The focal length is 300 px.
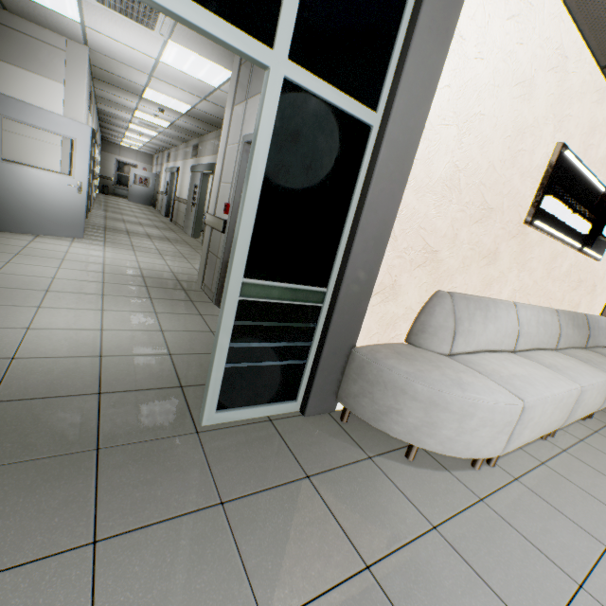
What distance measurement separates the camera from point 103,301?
132 inches

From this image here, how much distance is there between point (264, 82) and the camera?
146 cm

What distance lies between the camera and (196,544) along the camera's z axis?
124 centimetres

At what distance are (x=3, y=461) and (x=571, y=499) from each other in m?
3.36

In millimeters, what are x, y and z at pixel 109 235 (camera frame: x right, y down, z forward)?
(-4511, -1577, 7059)

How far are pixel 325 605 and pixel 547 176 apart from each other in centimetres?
361

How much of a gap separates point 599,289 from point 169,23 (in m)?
7.31

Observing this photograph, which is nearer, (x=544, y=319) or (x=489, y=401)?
(x=489, y=401)

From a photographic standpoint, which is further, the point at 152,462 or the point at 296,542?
the point at 152,462

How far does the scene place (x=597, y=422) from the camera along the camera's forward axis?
3545 millimetres

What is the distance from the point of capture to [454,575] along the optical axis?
139 centimetres

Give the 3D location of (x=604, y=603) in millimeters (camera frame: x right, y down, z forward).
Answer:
(1428, 1423, 1435)

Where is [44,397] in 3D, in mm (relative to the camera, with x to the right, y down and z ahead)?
(-1533, 560, 1801)

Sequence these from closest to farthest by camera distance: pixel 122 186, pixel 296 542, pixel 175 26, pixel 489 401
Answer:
pixel 296 542
pixel 489 401
pixel 175 26
pixel 122 186

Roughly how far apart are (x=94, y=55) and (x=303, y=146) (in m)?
6.51

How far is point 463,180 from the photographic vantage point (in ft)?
7.56

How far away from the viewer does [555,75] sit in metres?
2.44

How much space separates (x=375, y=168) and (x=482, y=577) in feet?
7.11

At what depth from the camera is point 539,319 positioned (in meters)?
3.44

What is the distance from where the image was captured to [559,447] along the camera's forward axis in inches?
109

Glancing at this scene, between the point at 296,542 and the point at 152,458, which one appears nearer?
the point at 296,542

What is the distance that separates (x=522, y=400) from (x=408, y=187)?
63.9 inches

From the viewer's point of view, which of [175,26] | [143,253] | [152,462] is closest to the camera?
[152,462]
